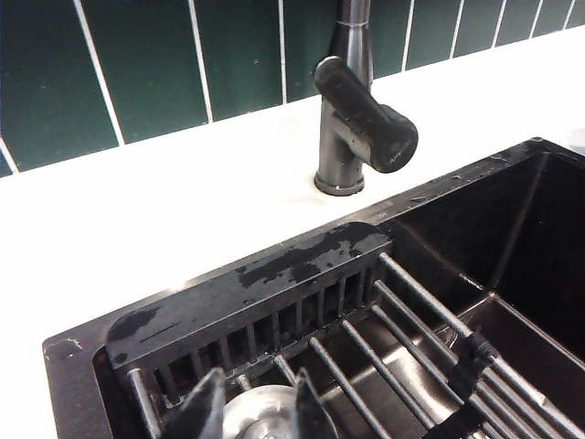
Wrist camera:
how much to nudge the hand left or right for the faucet @ (362,132)
4.9 centimeters right
Give the along-axis distance from the fingertip plane to the faucet @ (362,132).
20.8 centimeters
How far should the end effector advance along its axis to be level with the lever handle @ (390,136)?
21.5 centimeters
how much to nudge the hand left or right for the lever handle @ (390,136)
7.0 centimeters right
